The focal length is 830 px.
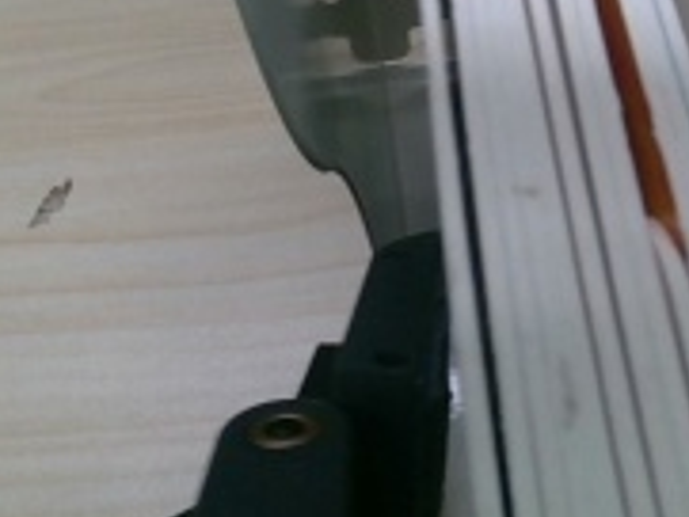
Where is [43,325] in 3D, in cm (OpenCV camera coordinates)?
(-6.7, 1.5, 20.1)

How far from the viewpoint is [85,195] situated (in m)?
0.221

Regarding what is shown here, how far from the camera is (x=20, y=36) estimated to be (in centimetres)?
25.7

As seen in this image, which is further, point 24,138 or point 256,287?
point 24,138

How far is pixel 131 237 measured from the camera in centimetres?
21.1

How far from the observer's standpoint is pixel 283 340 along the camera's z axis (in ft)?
0.622

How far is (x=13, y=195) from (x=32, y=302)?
0.034 metres

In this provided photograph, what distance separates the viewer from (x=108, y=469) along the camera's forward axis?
0.587 feet

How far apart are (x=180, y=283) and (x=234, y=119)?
5.1cm

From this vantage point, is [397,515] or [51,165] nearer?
[397,515]

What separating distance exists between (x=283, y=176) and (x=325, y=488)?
0.152m

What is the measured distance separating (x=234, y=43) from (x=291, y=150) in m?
0.045

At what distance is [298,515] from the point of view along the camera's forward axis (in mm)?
66

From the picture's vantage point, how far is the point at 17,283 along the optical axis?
0.683 ft

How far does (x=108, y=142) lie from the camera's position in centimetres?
23.0

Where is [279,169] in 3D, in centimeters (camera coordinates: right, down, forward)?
(-1.5, -2.3, 21.7)

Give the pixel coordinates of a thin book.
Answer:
(591, 336)
